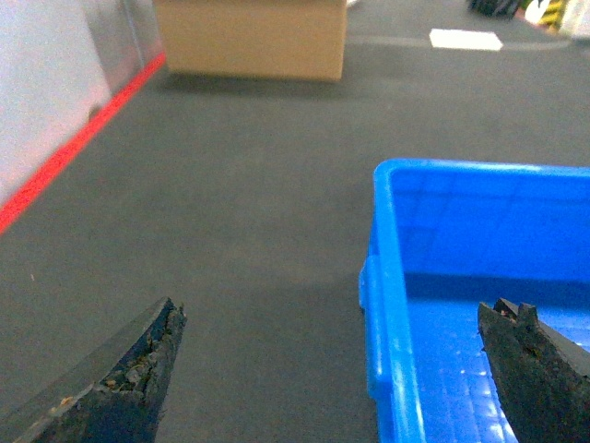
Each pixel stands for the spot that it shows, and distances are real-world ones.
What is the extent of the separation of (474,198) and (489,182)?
0.88 inches

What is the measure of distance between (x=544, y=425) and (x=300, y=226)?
1.576 feet

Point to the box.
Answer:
(461, 239)

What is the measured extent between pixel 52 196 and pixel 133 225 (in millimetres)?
177

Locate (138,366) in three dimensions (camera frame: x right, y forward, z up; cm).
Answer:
(-3.6, 8.0, -3.0)

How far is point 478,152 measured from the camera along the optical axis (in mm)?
718

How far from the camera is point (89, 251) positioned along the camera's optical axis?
520 millimetres

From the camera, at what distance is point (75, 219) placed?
572mm

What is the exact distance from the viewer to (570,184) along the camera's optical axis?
1.184 ft

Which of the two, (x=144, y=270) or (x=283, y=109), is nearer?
(x=144, y=270)

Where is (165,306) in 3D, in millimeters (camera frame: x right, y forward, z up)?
(-36, 96, -20)

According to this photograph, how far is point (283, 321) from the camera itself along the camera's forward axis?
0.431 meters

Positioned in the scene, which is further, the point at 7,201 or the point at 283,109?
the point at 283,109

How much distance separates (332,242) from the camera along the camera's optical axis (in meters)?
0.528

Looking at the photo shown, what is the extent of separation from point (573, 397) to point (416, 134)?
2.482 ft

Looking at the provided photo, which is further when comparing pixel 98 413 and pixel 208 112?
pixel 208 112

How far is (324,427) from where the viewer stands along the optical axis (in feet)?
1.141

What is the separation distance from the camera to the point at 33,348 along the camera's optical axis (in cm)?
41.0
